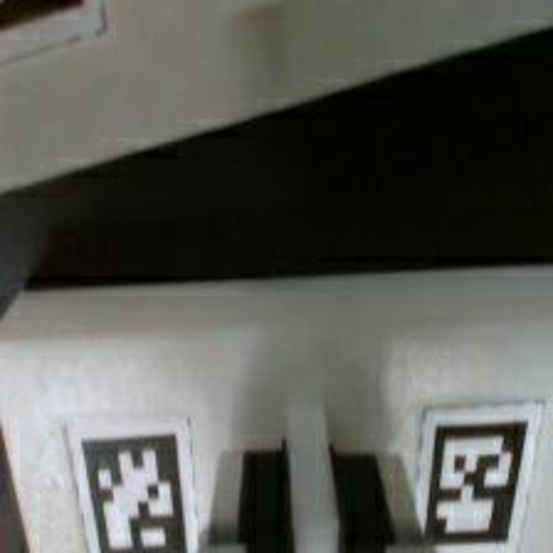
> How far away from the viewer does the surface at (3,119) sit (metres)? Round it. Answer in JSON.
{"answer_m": 0.07}
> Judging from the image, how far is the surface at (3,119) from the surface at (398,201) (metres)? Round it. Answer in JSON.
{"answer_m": 0.07}
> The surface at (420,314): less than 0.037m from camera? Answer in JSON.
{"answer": false}
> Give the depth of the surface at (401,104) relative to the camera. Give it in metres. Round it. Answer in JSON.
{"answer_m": 0.08}
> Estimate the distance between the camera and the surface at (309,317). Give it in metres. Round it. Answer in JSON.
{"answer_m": 0.07}
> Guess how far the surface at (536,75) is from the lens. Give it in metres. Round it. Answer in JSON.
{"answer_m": 0.08}
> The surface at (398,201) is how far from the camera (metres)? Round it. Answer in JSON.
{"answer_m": 0.08}
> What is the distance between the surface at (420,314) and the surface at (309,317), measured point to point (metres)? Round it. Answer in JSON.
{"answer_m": 0.02}
